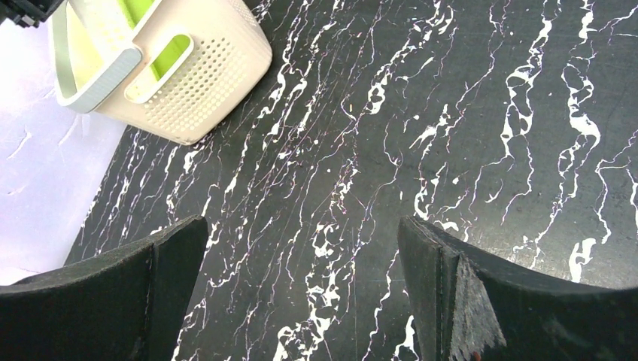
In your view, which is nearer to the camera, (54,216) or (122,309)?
(122,309)

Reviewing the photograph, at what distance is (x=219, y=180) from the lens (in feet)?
1.710

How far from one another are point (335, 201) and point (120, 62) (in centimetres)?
30.8

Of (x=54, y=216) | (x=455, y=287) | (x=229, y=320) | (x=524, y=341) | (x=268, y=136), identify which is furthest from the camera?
(x=54, y=216)

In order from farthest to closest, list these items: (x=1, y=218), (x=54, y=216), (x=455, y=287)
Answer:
(x=54, y=216) → (x=1, y=218) → (x=455, y=287)

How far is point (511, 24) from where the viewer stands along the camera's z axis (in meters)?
0.357

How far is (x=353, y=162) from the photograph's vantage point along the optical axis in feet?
1.341

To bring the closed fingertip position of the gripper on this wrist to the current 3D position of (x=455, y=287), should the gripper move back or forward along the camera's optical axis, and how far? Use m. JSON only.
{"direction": "back", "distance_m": 0.058}

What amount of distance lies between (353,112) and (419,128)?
9.2 cm

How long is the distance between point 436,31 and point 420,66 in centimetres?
4.9

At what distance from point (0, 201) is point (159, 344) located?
749mm

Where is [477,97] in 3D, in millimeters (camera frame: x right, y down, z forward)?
(173, -94, 354)

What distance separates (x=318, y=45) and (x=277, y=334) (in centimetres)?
40.9

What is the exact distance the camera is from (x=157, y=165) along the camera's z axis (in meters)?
0.618

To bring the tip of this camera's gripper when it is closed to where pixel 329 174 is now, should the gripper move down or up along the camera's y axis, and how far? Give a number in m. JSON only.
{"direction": "up", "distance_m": 0.029}

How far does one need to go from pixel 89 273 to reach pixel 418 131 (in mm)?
355

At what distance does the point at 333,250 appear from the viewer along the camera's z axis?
39.1cm

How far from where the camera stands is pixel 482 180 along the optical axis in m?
0.330

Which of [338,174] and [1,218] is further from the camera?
[1,218]

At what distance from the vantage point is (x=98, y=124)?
69.5cm

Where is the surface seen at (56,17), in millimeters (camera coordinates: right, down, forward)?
(-441, -279, 542)

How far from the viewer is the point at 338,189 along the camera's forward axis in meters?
0.410

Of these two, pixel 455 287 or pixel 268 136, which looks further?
pixel 268 136

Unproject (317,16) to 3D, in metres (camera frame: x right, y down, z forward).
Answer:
(-0.002, -0.264, 0.512)

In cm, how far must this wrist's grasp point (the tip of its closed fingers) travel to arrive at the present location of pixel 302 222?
27.6

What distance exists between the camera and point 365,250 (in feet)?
1.220

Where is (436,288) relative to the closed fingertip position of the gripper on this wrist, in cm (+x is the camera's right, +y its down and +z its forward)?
(4.6, 1.7, -4.5)
